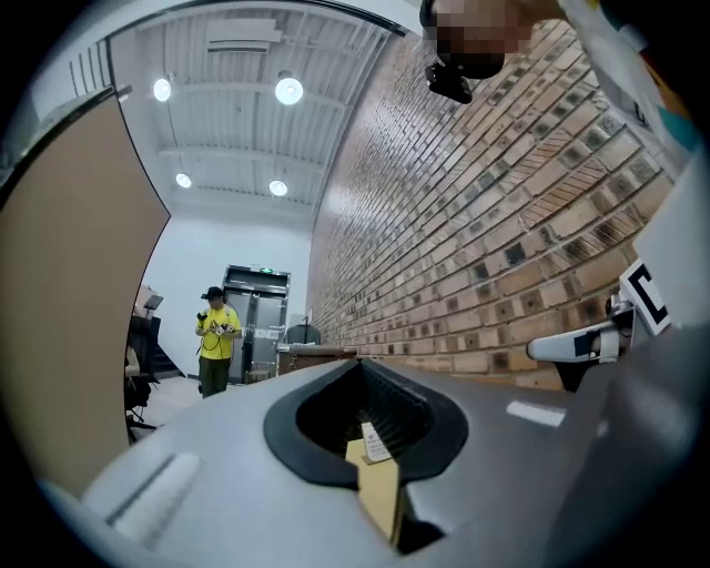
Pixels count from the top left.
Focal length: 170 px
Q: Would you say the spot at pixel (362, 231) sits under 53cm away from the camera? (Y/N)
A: N.
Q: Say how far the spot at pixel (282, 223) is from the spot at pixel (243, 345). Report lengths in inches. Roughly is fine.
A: Around 151in.
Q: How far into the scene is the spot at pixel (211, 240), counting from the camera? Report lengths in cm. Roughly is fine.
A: Around 392cm.
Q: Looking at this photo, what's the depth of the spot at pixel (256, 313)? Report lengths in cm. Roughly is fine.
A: Around 399cm.
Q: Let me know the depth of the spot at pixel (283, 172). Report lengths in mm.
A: Around 4332mm.
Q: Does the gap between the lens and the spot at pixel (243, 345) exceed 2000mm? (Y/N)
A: Y.
